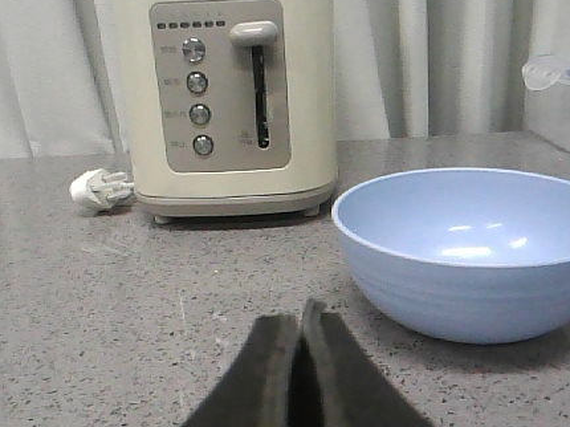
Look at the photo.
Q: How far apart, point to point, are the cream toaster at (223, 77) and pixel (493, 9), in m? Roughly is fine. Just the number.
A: 0.38
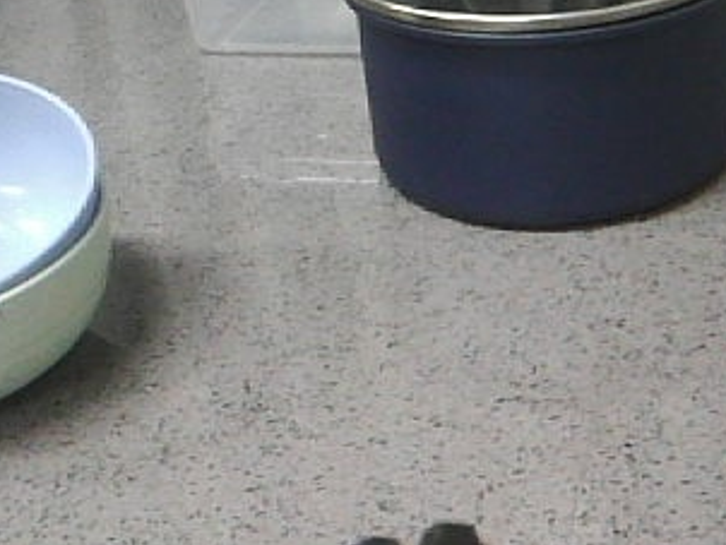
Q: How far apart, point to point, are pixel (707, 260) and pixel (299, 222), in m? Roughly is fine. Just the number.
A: 0.17
